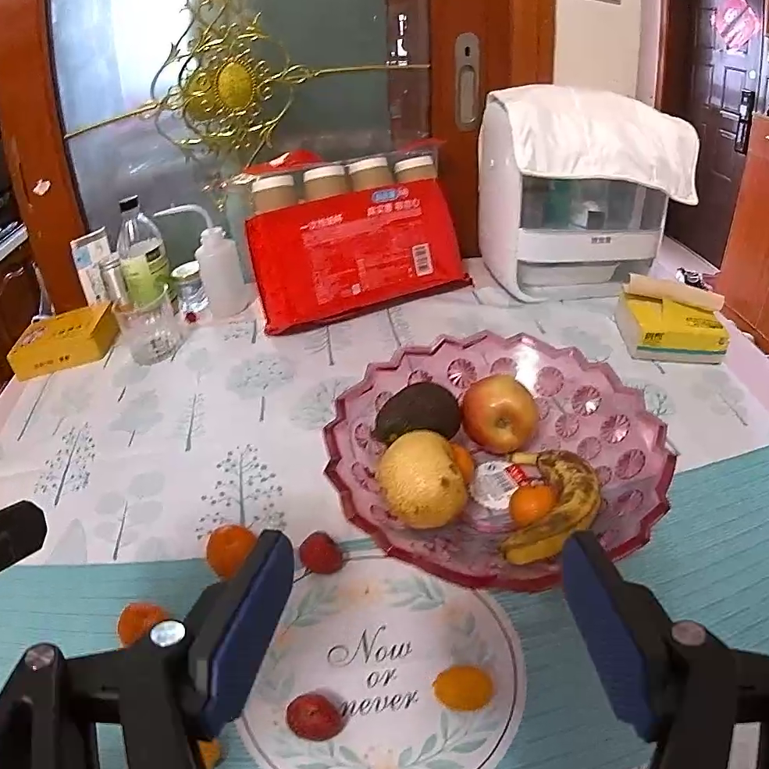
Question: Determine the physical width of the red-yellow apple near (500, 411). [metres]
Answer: Approximately 0.067 metres.

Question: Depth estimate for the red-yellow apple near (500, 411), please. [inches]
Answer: 15.5 inches from the camera.

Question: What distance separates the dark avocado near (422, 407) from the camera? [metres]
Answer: That's 0.381 metres.

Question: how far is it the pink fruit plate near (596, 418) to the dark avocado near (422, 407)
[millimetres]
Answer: Looks like 162 millimetres.

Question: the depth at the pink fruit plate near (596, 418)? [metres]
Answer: Somewhere near 0.418 metres.

